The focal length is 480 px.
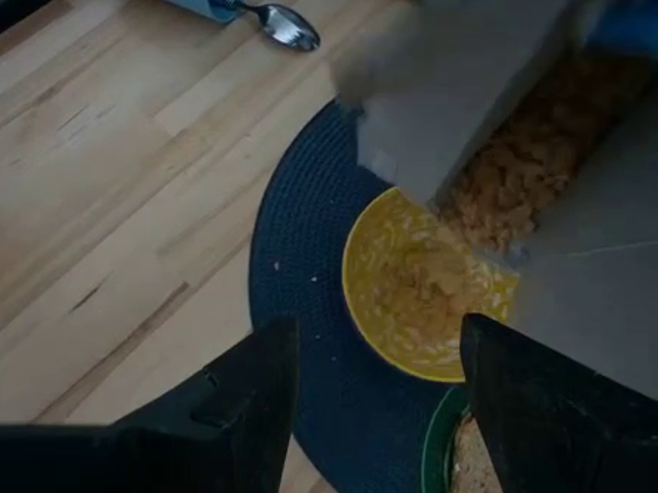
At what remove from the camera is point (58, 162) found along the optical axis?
13.37 inches

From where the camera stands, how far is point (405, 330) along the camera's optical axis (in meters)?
0.29

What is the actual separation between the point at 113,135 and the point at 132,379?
17.4 centimetres

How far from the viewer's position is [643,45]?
8.1 cm

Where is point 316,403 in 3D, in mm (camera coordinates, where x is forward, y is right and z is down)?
(302, -8, 99)

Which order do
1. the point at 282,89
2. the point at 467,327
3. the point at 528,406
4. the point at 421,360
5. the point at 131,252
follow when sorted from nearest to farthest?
the point at 528,406
the point at 467,327
the point at 421,360
the point at 131,252
the point at 282,89

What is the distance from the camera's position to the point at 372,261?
29.7 centimetres

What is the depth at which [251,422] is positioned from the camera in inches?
2.72

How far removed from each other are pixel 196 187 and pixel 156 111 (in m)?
0.07

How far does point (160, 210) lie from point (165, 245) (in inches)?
1.00

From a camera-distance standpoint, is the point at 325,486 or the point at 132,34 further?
the point at 132,34

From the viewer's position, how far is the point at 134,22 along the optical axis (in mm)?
383

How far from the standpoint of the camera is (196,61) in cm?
37.7

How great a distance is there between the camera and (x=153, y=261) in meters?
0.32

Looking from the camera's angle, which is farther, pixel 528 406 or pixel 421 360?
pixel 421 360

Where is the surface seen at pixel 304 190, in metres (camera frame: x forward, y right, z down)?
(0.348, -0.017, -0.040)

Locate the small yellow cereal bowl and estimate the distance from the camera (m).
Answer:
(423, 290), 0.302 m

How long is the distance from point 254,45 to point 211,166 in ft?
0.37
